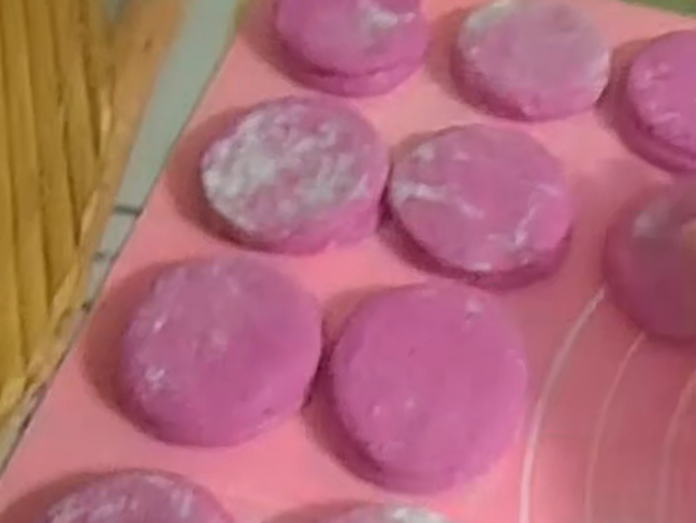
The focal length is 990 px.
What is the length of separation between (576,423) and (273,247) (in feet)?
0.451

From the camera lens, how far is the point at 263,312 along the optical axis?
0.373 m

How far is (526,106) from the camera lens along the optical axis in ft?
1.459

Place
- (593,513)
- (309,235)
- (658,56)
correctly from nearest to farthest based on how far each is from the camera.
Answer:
(593,513), (309,235), (658,56)

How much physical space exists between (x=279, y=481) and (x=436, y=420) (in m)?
0.060

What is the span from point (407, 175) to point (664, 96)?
5.05 inches

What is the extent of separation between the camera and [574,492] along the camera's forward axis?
13.99 inches

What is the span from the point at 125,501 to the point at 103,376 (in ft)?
0.184

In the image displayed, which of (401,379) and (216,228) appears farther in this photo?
(216,228)

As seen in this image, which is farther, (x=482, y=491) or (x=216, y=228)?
(x=216, y=228)

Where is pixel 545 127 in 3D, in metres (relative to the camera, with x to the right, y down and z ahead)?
(0.090, -0.061, 0.445)

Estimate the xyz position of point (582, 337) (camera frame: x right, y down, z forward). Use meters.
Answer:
(0.093, 0.030, 0.388)

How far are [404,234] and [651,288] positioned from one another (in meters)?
0.103

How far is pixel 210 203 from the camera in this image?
408mm

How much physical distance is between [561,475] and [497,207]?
113mm

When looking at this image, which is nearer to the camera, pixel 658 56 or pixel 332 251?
pixel 332 251

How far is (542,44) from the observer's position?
1.507ft

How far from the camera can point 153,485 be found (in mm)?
338

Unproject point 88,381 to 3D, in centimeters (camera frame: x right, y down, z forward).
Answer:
(-9.5, 4.4, 37.9)

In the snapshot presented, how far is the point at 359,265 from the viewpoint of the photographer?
0.408 metres

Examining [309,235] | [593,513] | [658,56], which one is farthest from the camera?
[658,56]

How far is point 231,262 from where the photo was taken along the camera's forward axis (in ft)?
1.286

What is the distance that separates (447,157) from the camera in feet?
1.382
